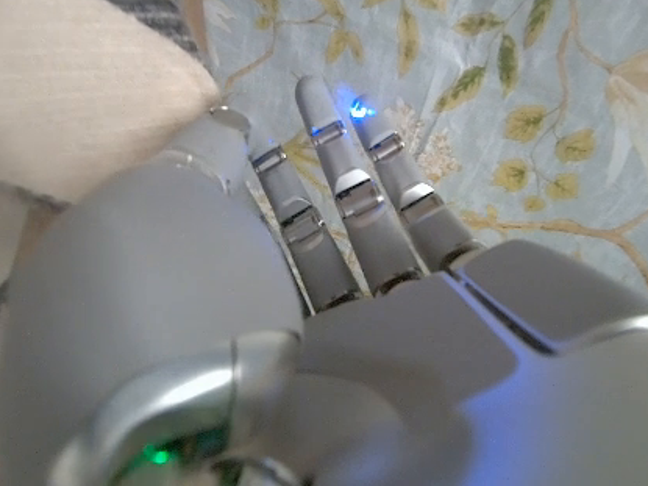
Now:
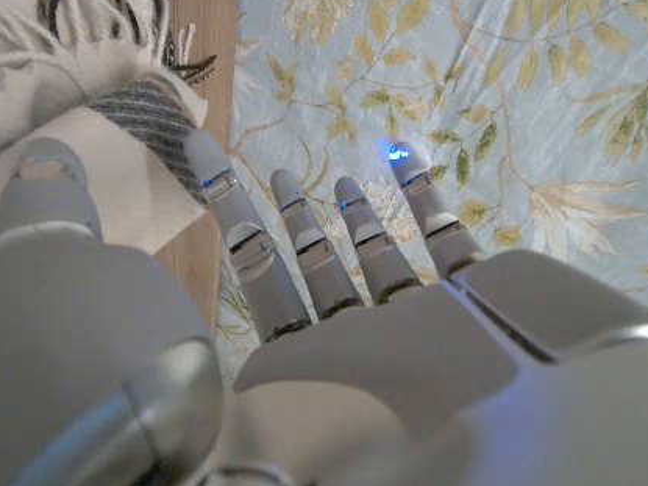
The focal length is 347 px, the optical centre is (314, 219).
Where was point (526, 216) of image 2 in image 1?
[602, 112]
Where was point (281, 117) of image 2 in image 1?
[268, 50]
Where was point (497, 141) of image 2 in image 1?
[554, 10]
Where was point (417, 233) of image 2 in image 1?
[452, 168]
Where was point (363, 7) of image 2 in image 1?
out of view
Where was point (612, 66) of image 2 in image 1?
out of view
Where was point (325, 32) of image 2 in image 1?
out of view
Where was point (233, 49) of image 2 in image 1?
out of view
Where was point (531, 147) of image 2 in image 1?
[606, 7]
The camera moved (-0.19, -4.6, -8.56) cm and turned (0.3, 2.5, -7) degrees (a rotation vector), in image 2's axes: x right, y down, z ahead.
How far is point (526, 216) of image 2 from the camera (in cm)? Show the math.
Match in image 1: (602, 112)
Lens distortion: small, but non-square pixels can throw off triangulation
Estimated depth ≈ 37.6 cm
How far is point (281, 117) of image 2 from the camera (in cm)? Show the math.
Match in image 1: (268, 50)
Lens distortion: small, but non-square pixels can throw off triangulation
Estimated depth ≈ 45.1 cm
